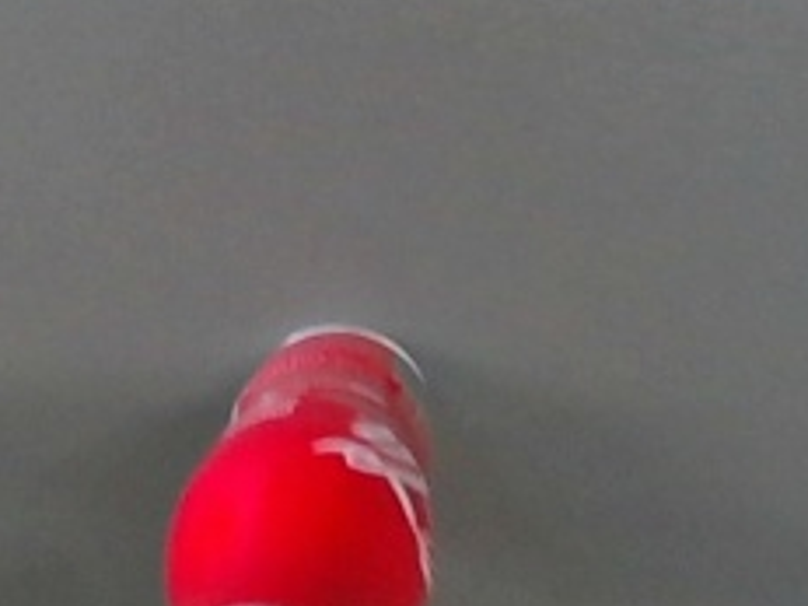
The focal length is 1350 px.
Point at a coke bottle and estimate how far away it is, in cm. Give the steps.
Pixel: (299, 520)
Endpoints: (168, 574), (426, 597)
Apparent span = √((426 - 168)² + (597 - 574)²) = 259 px
Real span ≈ 4.7 cm
Distance = focal length · real span / apparent span = 1350 · 4.7 / 259 = 24.5 cm
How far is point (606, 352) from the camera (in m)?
0.36
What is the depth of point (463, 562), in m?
0.37
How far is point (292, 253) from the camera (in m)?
0.36
